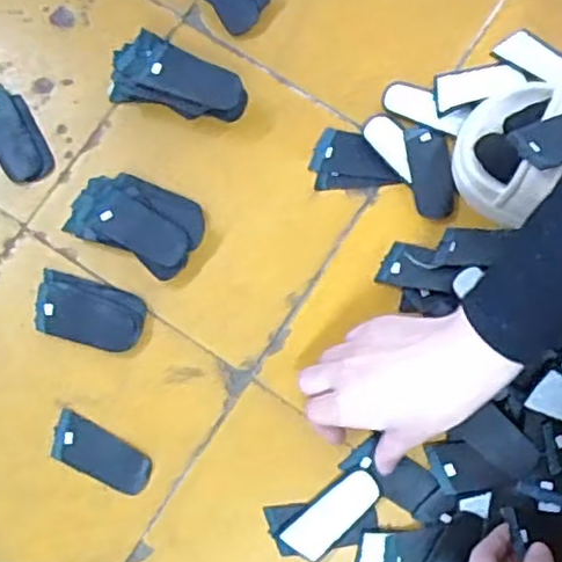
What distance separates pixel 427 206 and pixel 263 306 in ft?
0.456

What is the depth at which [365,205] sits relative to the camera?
519 mm

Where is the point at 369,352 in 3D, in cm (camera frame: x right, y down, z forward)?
(5.4, 4.4, 43.4)

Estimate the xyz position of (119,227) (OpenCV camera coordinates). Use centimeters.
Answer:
(-11.2, -3.7, 50.3)

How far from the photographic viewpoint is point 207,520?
1.578 feet

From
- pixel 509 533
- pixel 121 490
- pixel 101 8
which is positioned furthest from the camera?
pixel 101 8

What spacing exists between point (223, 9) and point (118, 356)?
0.903 ft

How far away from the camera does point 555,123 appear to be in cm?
45.0

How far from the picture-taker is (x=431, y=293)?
497 mm

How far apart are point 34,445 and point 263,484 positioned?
0.160 meters

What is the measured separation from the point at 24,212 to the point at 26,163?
37mm

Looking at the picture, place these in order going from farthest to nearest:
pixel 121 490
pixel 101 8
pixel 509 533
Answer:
pixel 101 8 → pixel 121 490 → pixel 509 533

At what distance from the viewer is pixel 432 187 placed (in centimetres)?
51.5

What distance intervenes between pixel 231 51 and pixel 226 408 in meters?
0.267

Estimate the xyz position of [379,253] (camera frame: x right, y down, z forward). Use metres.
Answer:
(0.071, -0.020, 0.510)

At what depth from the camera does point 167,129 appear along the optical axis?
0.536m

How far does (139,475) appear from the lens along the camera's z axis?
0.489 m

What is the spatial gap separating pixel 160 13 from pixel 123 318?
0.238 meters

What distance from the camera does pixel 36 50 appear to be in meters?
0.551

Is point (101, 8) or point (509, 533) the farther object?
point (101, 8)

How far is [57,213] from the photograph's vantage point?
528 millimetres

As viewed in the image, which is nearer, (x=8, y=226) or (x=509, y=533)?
(x=509, y=533)

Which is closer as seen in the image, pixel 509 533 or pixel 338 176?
pixel 509 533
